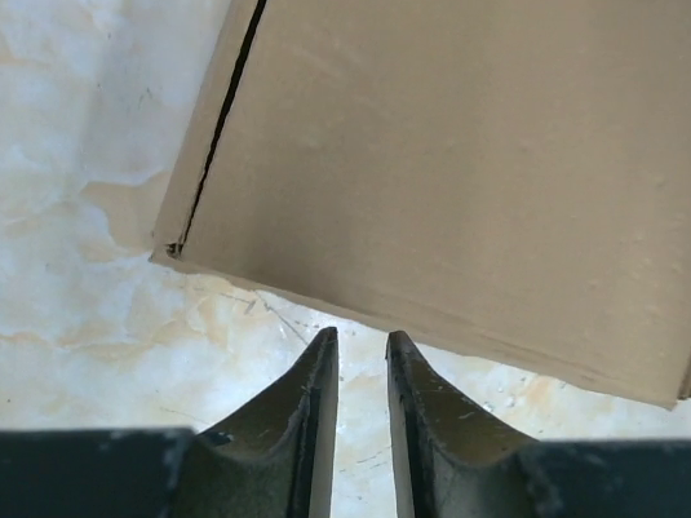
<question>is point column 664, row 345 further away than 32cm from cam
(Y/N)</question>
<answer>N</answer>
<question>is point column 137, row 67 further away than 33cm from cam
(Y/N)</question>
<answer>N</answer>
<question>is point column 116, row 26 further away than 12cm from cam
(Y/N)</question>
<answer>Y</answer>
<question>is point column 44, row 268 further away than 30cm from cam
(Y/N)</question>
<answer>N</answer>
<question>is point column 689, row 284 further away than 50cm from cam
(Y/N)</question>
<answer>N</answer>
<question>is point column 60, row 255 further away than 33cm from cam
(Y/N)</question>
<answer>N</answer>
